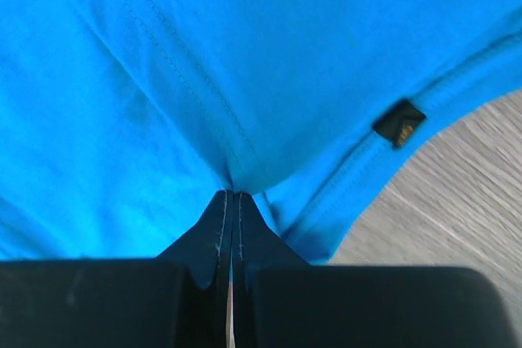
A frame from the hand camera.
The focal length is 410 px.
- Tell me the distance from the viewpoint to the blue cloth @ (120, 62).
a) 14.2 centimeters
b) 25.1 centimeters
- a
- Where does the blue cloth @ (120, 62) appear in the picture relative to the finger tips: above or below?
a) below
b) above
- b
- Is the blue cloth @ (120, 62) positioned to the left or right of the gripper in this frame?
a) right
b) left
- b
